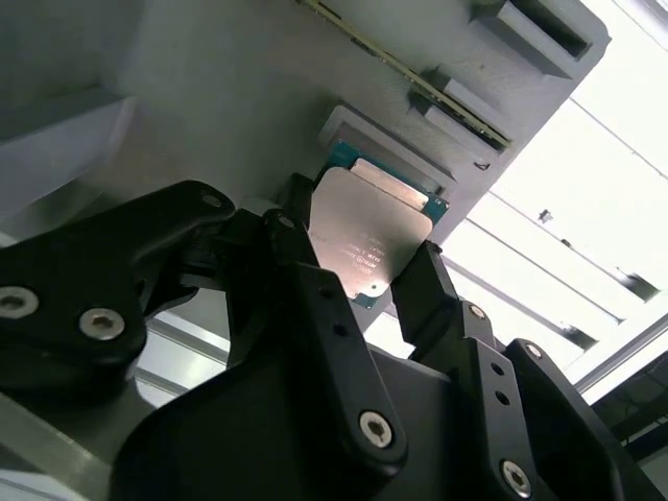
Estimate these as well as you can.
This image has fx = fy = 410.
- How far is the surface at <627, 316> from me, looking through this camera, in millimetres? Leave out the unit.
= 215
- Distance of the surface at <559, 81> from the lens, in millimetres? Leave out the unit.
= 153
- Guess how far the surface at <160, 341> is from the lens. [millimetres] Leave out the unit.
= 226
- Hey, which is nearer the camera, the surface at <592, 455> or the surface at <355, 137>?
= surface at <592, 455>
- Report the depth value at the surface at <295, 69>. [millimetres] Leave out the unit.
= 154
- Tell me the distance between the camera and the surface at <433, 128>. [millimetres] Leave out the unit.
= 163
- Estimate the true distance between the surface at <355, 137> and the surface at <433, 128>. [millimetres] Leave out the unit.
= 33
